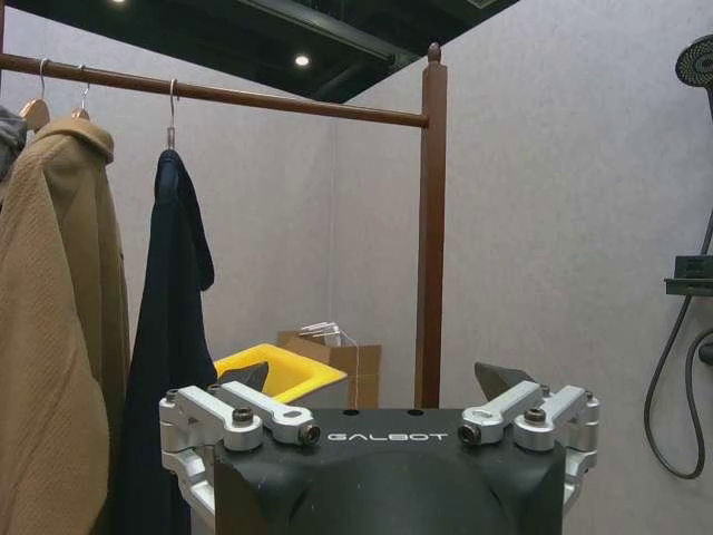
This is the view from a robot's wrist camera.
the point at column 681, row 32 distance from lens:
1.2 metres
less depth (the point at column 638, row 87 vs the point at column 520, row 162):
the point at column 638, row 87
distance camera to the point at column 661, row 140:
1.2 metres
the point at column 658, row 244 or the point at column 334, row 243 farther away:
the point at column 334, row 243
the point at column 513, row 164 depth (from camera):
1.6 metres
